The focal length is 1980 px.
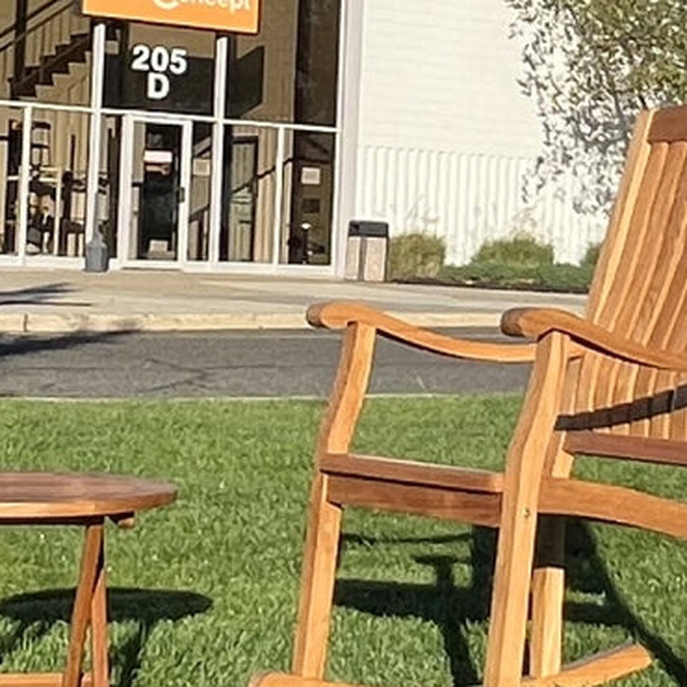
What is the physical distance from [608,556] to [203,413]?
3401 millimetres

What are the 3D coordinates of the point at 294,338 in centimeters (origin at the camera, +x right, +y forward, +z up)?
(-37, 1470, 4)

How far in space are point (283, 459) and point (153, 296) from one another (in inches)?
445

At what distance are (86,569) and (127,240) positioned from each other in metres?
22.5

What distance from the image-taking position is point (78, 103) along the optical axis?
83.6 feet

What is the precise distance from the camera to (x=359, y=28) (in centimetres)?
2739

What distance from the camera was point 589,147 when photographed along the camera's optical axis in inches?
1171

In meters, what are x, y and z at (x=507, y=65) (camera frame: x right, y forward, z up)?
(2.42, 29.11, 4.09)

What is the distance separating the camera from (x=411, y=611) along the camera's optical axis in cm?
495

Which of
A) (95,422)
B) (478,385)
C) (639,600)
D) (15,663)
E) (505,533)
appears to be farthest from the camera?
(478,385)

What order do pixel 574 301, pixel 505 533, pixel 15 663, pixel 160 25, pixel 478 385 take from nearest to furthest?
pixel 505 533, pixel 15 663, pixel 478 385, pixel 574 301, pixel 160 25

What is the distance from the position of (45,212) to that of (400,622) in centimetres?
2086

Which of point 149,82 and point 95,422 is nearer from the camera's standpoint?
point 95,422

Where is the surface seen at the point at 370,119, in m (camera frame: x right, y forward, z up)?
(0.38, 27.71, 3.14)

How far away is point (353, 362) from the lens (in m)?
4.06

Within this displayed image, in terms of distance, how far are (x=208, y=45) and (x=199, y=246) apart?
2698 millimetres

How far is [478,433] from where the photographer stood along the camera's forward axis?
846cm

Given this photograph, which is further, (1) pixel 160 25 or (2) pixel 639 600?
(1) pixel 160 25

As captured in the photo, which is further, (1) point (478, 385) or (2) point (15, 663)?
(1) point (478, 385)

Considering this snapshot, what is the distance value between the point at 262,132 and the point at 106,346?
13.8 metres

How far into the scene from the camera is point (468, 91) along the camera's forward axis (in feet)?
94.4

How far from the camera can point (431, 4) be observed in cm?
2838

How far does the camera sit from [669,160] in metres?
4.53
